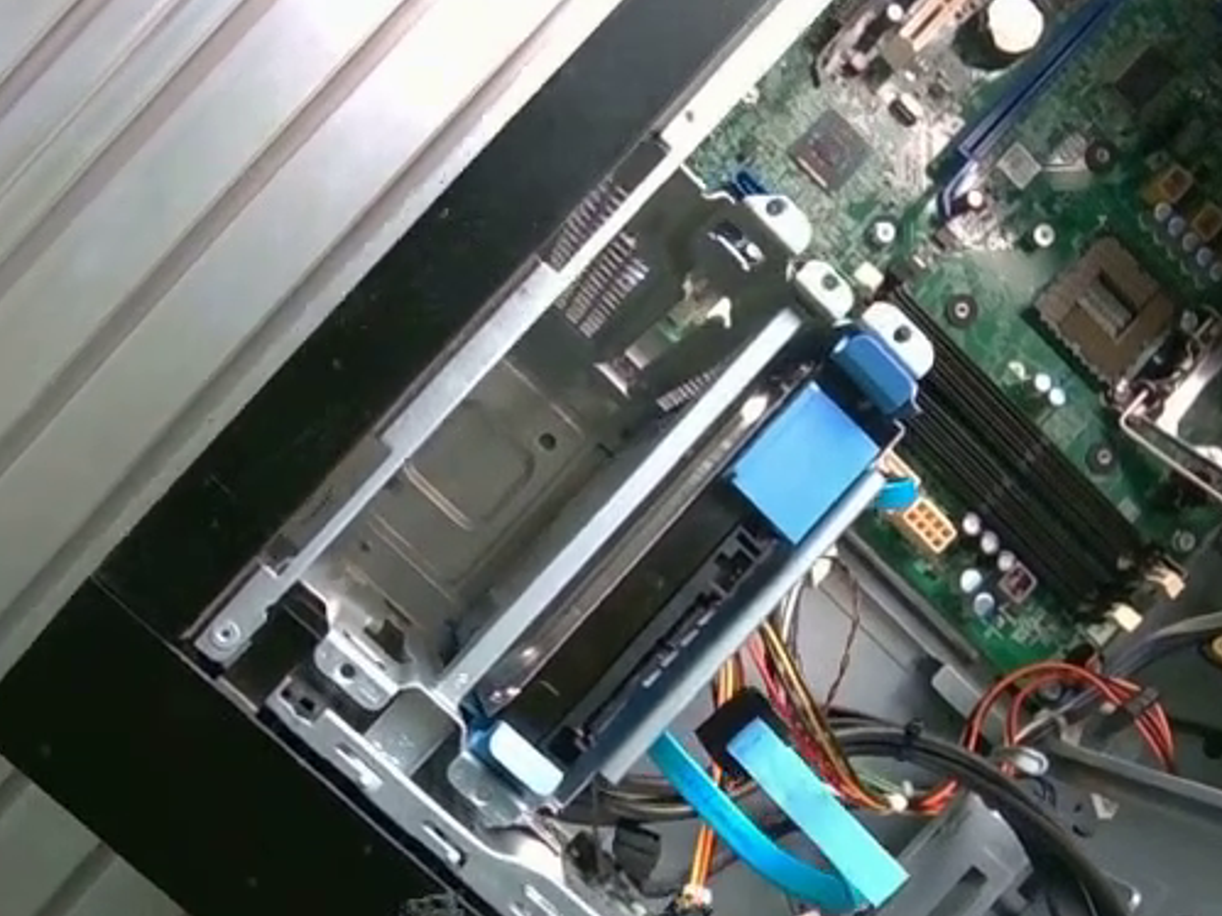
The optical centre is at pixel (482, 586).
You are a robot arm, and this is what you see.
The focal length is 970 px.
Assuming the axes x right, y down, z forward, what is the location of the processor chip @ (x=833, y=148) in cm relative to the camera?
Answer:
(12.2, -15.2, 33.2)
